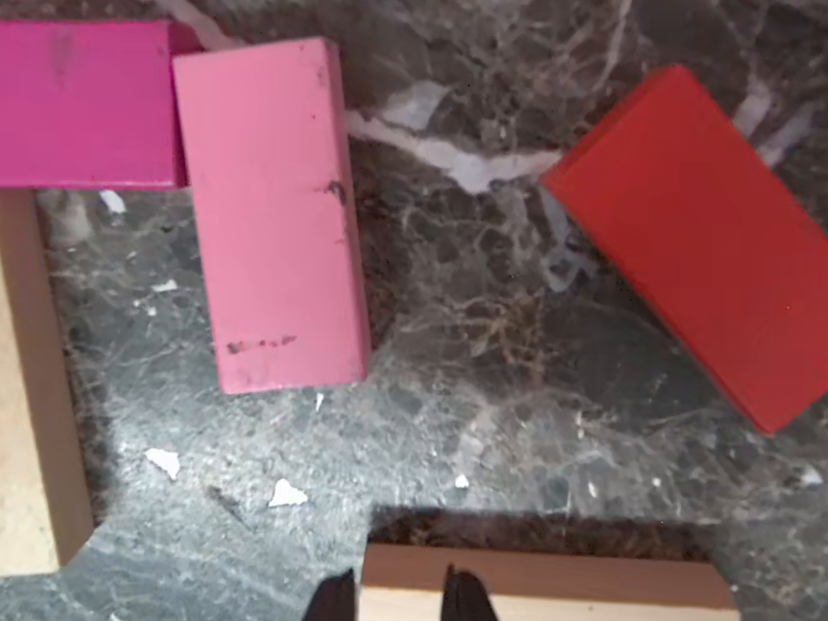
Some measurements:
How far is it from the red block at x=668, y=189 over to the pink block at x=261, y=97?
7.5cm
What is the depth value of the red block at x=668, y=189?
11.6cm
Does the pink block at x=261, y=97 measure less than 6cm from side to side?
yep
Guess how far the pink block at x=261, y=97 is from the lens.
11.8cm
